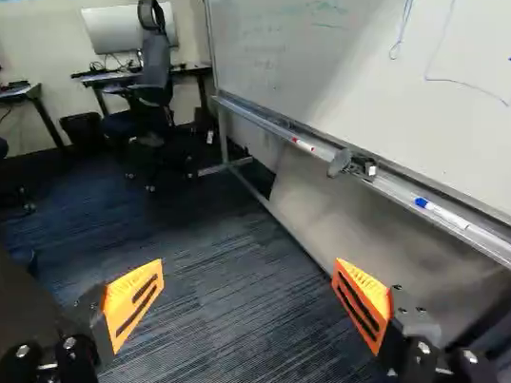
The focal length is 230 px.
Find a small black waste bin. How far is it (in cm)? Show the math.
Location: (83, 127)
Opposite edges: (79, 114), (86, 154)
Size in pixels = sqrt((86 - 79)^2 + (154 - 114)^2) = 41 px
Real size ≈ 41.9 cm
Distance = focal length * real size / size in pixels = 230 * 41.9 / 41 = 235.0 cm
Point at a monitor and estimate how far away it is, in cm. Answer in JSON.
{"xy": [114, 28], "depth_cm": 213.8}
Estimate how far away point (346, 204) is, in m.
1.034
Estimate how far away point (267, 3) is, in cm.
89.6
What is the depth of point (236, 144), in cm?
244.5
